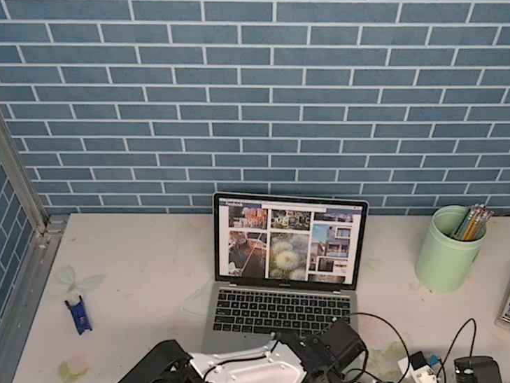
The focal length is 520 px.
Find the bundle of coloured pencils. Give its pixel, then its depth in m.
(472, 225), 1.006 m
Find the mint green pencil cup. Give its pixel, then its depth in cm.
(445, 264), 105.9 cm
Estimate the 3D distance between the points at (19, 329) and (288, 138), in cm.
68.5
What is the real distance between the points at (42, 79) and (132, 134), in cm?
19.4
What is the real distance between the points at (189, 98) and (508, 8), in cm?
59.6
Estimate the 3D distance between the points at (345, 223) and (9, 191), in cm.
74.9
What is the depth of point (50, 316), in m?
1.06
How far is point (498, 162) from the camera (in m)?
1.14
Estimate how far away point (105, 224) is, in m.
1.23
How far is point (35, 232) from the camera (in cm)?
126.1
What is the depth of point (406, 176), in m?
1.18
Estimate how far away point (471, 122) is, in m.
1.07
